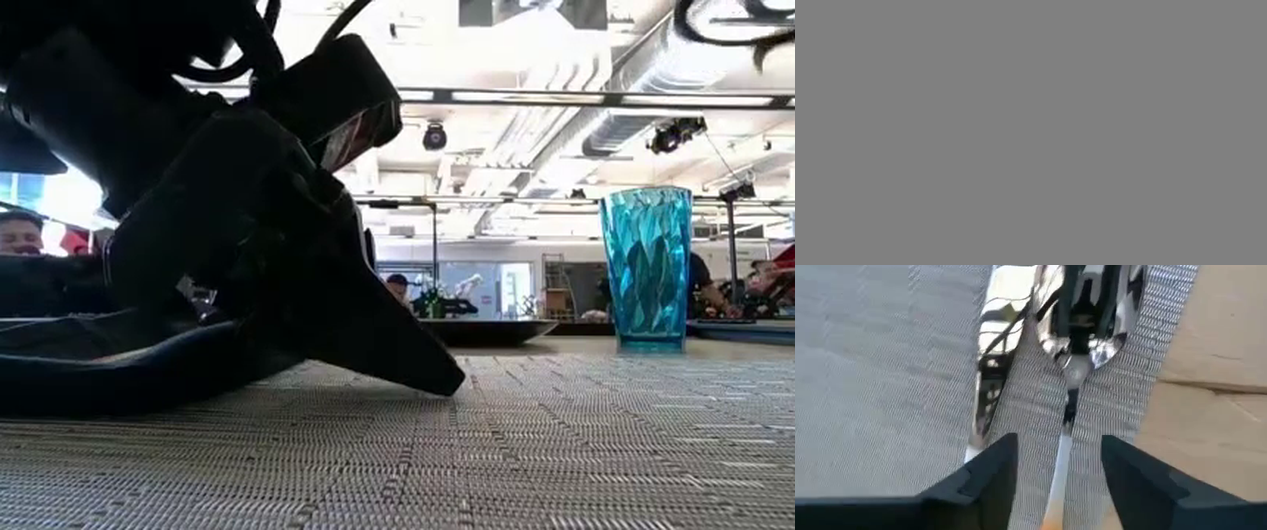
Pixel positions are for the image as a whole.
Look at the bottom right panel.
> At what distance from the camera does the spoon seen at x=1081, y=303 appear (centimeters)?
11.1
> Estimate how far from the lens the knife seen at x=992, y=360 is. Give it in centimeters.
13.1
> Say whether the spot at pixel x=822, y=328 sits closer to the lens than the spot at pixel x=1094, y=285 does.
No.
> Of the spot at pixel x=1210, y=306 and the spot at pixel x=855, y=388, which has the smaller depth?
spot at pixel x=1210, y=306
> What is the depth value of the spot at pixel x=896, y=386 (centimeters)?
14.9
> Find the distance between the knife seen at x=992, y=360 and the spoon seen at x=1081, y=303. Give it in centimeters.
5.0
